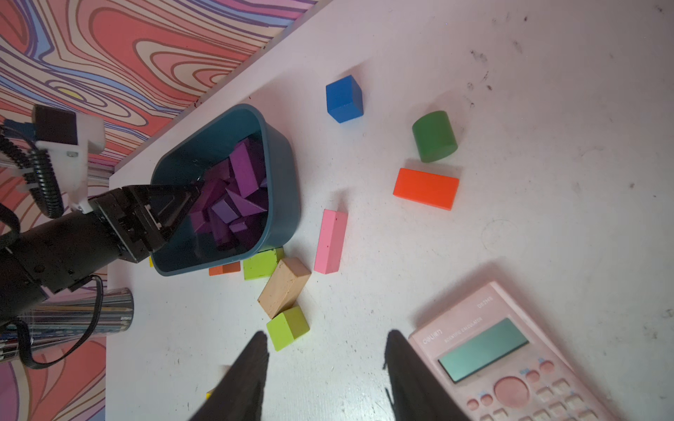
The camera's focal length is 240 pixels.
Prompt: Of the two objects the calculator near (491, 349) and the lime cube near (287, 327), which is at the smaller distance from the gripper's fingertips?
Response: The calculator.

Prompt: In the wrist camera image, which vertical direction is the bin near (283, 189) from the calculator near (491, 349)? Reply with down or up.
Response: Up.

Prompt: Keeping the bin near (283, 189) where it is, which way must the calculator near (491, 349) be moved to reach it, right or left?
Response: Left.

